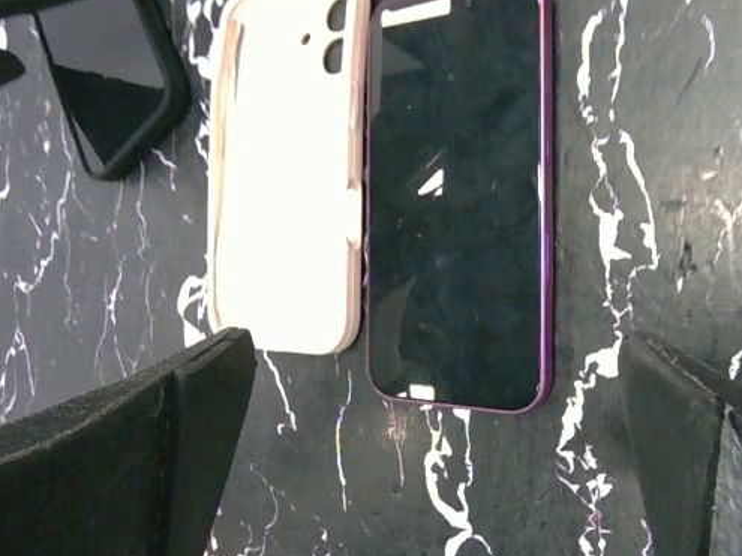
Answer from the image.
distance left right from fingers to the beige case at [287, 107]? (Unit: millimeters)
left: 65 millimeters

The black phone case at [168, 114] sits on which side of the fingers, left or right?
left

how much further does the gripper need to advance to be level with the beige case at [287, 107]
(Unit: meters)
0.142 meters

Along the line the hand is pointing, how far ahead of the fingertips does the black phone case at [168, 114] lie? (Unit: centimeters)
16.7 centimeters

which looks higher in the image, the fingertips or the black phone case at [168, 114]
the black phone case at [168, 114]

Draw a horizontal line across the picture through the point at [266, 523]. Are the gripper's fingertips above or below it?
above

